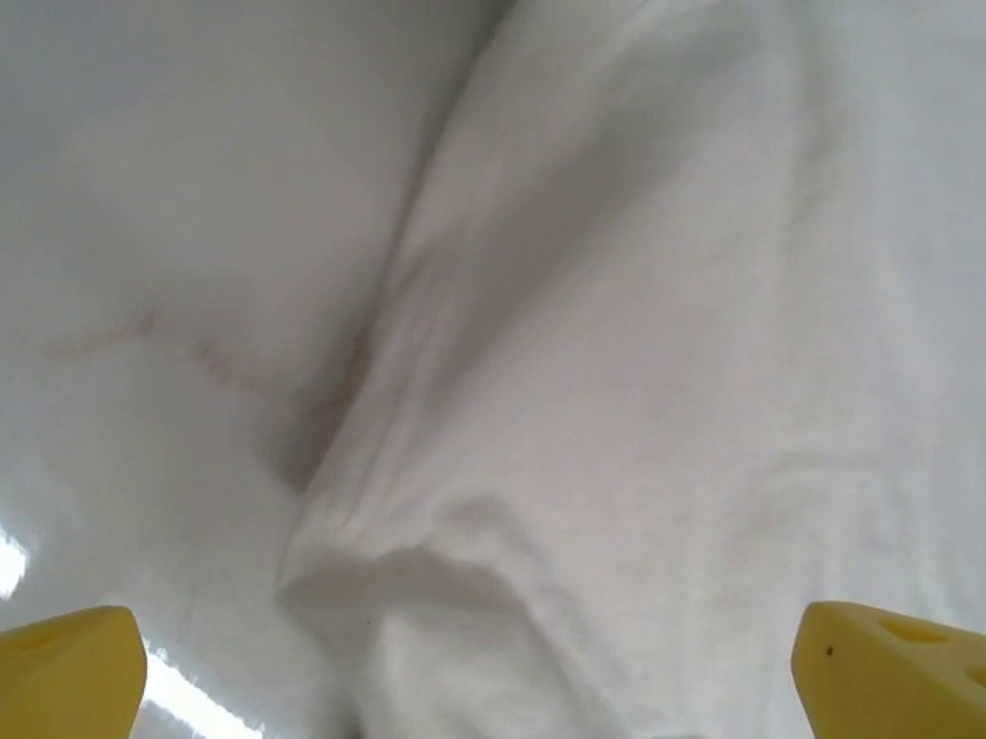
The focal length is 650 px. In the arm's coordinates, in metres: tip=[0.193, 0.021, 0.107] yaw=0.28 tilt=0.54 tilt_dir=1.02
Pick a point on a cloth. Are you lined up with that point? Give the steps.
Cloth: at (667, 409)
Where the gripper would land: (329, 494)
Gap right in the image ≈ 0.114 m
Gap up in the image ≈ 0.018 m
Image right, in the arm's axes = (cos(yaw), sin(yaw)) = (cos(0.28), sin(0.28)) = (0.961, 0.276)
Image up, in the arm's axes = (-sin(yaw), cos(yaw)) = (-0.276, 0.961)
Move = gap right × image right + gap up × image up = 0.114 × (0.961, 0.276) + 0.018 × (-0.276, 0.961) = (0.105, 0.049) m
Goal = tip + move = (0.193, 0.021) + (0.105, 0.049) = (0.298, 0.070) m
Length of the move = √(0.105² + 0.049²) = 0.116 m
Lined up (within 0.02 m)? 0.116 ≥ 0.02, so no
